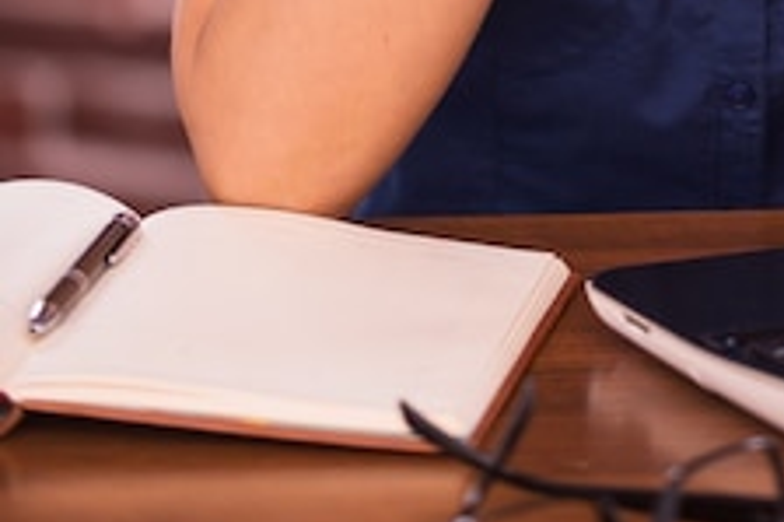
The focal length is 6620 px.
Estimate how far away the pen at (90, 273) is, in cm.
352.6
